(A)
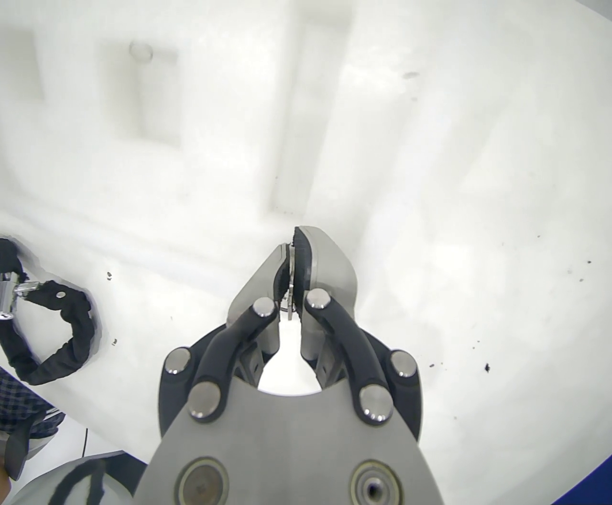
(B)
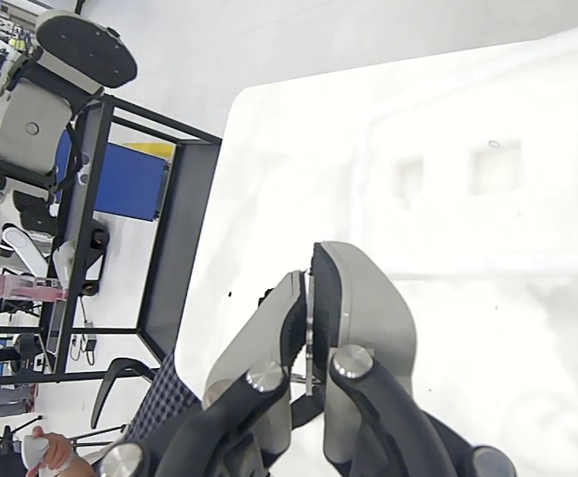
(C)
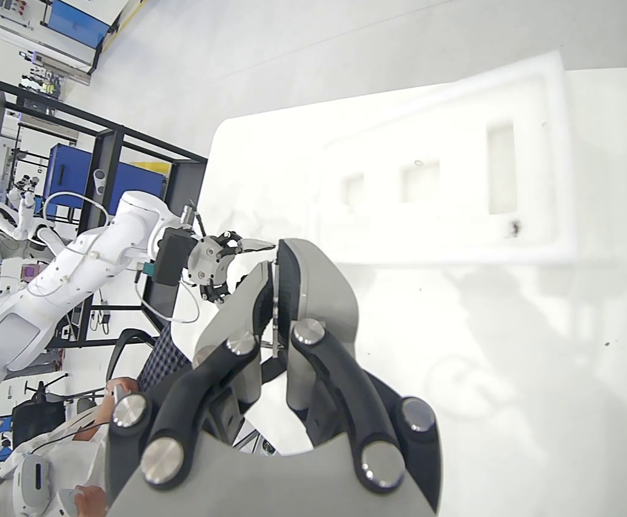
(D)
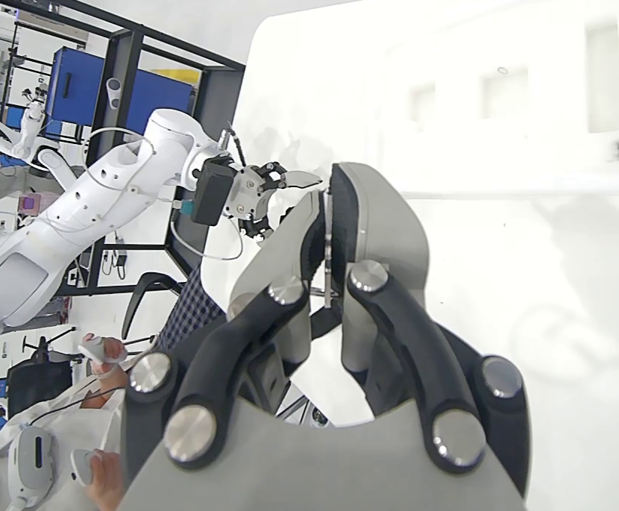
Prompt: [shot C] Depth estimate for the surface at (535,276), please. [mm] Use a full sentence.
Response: The surface at (535,276) lies at roughly 312 millimeters from the camera.

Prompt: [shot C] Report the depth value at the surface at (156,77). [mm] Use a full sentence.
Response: The depth at the surface at (156,77) is 2551 millimeters.

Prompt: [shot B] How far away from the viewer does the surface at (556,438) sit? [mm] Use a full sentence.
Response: Seen from the camera, the surface at (556,438) lies at a depth of 289 millimeters.

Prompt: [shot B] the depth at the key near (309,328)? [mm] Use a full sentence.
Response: The key near (309,328) lies at roughly 113 millimeters from the camera.

